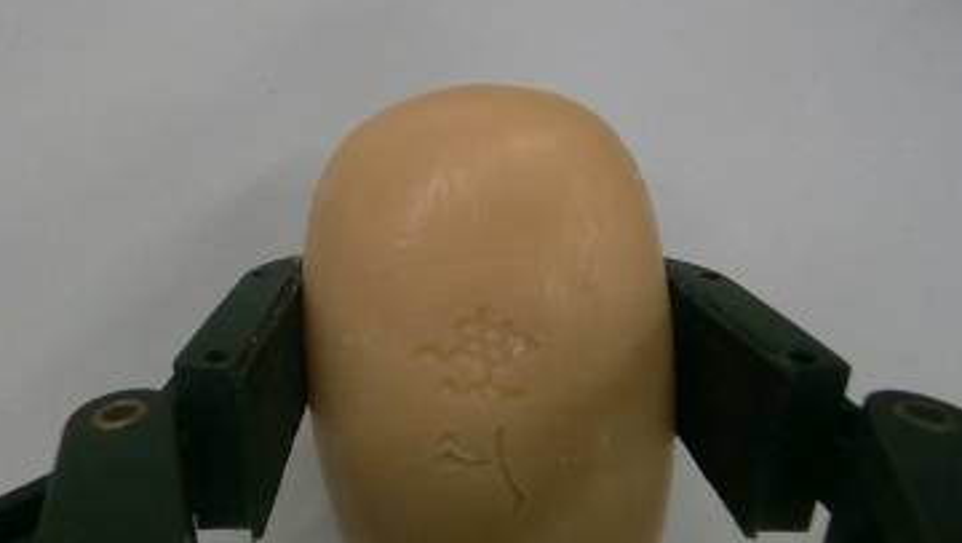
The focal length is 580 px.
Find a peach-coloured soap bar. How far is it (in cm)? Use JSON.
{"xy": [490, 338], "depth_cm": 7.6}
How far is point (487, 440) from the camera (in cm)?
7.5
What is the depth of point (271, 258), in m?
0.145
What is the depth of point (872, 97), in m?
0.161
